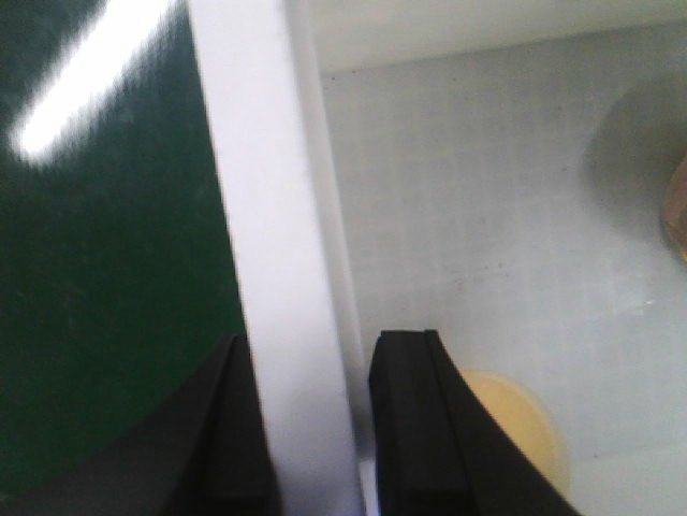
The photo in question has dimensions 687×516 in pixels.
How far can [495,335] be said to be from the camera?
0.309 metres

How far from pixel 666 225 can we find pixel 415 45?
181 mm

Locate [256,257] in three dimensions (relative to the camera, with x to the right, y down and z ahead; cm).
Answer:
(-1.3, 0.4, 9.2)

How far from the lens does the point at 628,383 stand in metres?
0.315

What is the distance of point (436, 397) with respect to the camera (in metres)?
0.089

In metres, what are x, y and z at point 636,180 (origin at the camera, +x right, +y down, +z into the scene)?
(0.178, -0.031, 0.312)

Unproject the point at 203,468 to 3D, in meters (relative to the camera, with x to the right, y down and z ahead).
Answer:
(-0.017, 0.032, 0.073)

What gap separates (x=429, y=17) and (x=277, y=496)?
18.1cm

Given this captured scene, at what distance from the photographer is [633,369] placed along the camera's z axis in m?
0.316

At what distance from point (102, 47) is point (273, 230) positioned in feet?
0.862

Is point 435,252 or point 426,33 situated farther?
point 435,252

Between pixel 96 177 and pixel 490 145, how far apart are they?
0.748ft

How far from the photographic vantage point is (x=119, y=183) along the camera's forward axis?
1.006ft

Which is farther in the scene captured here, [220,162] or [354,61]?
[354,61]

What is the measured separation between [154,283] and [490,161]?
20.8 centimetres

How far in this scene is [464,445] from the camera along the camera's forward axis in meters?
0.077

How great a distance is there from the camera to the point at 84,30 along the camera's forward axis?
11.83 inches

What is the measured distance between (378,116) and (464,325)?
129 millimetres

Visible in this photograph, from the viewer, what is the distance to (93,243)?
309mm

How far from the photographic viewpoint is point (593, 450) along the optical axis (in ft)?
1.023

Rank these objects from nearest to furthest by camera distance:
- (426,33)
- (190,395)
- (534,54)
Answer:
(190,395) → (426,33) → (534,54)

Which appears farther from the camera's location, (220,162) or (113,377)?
(113,377)

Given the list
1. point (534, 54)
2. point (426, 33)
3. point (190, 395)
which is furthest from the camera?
point (534, 54)
